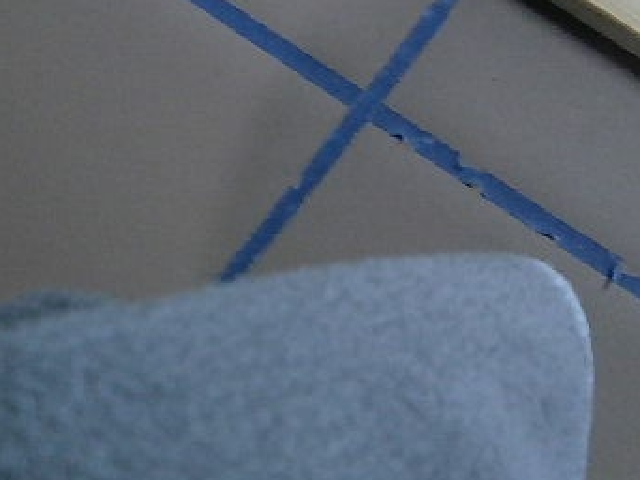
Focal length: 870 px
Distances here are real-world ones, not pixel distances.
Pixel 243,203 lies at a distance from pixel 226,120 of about four centimetres.
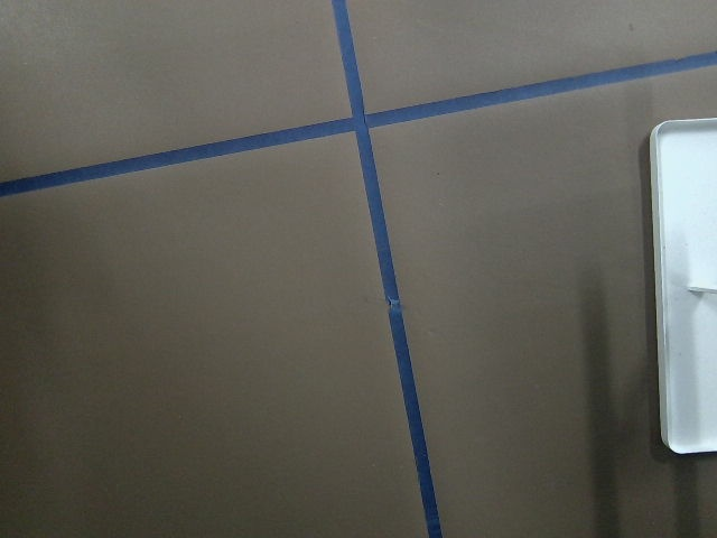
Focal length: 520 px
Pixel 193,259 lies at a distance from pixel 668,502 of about forty centimetres.
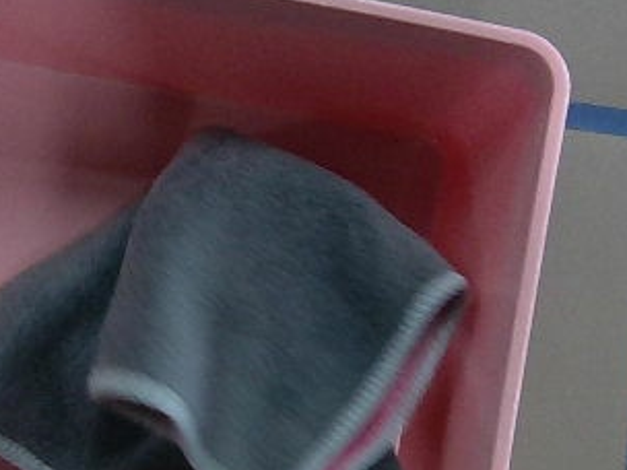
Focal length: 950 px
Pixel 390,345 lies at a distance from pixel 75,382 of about twelve centimetres.
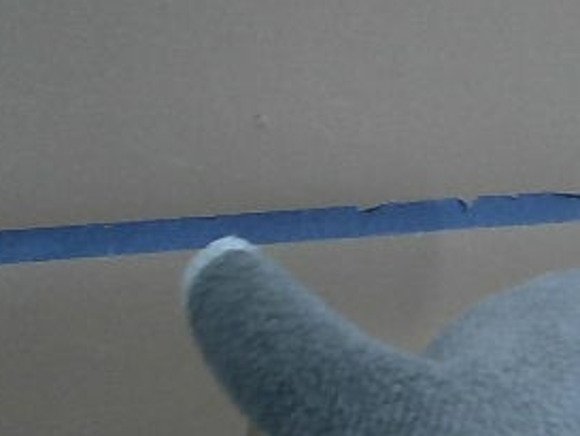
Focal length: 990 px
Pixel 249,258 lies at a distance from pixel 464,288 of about fifteen centimetres.
